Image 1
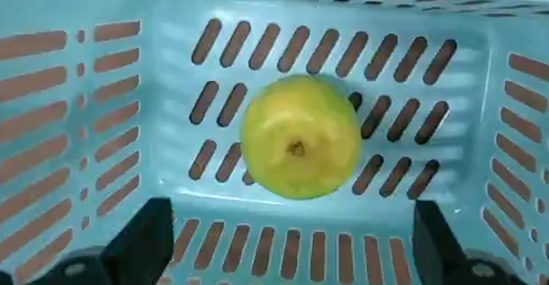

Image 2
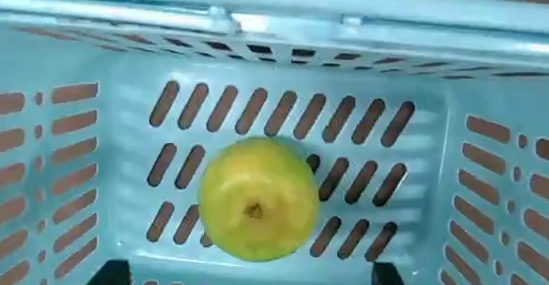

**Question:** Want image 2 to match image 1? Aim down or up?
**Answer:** down

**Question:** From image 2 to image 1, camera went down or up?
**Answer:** down

